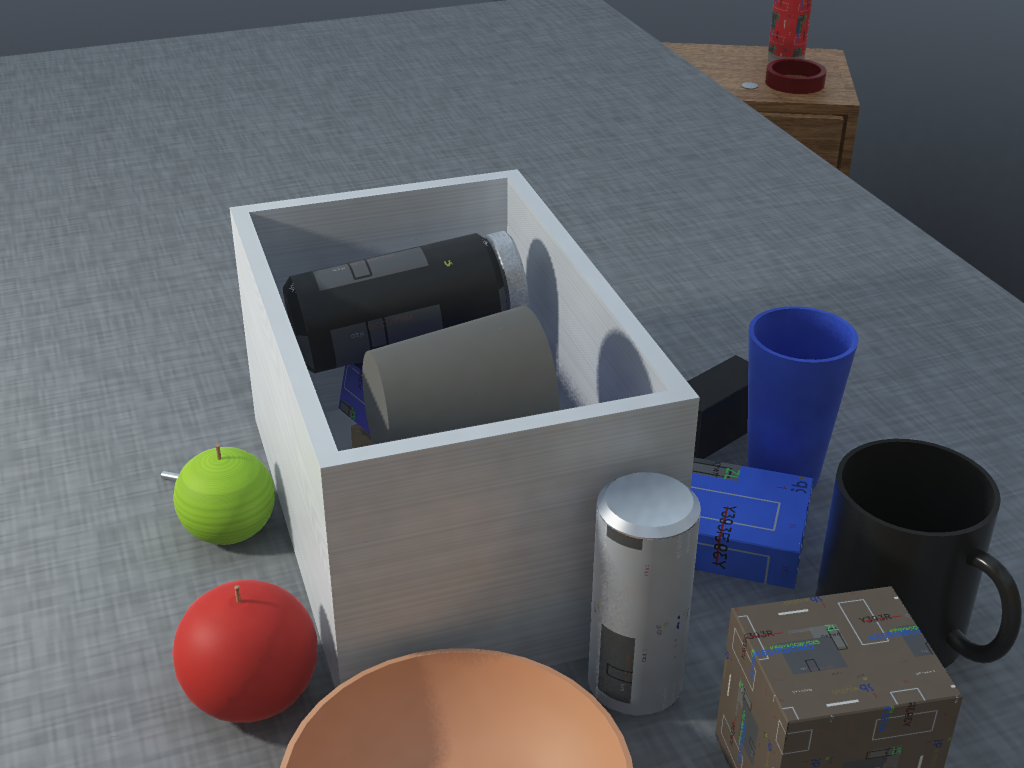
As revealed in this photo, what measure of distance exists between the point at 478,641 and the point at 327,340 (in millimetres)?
211

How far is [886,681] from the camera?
0.633 m

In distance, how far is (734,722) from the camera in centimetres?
69.0

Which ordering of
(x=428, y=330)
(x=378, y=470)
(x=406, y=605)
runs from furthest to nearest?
1. (x=428, y=330)
2. (x=406, y=605)
3. (x=378, y=470)

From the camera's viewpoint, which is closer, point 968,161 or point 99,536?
point 99,536

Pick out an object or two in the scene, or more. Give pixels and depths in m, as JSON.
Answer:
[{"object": "mug", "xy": [918, 558], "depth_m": 0.716}, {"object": "cup", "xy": [460, 377], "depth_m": 0.704}]

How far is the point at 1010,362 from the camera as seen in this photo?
1046 millimetres

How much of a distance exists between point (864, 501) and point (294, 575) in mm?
351

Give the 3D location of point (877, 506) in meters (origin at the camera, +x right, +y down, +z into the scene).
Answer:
(0.219, 0.074, 0.804)

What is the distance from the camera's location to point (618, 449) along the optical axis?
27.52 inches

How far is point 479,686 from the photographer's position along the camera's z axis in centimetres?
71.7

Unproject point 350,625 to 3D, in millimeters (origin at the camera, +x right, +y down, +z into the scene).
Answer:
(-85, 127, 705)

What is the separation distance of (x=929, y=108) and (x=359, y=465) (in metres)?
3.095

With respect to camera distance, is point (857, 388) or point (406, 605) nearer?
point (406, 605)

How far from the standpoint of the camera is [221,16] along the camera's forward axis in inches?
158.04

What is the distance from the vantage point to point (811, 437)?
873 millimetres

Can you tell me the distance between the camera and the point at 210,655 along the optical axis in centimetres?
69.3
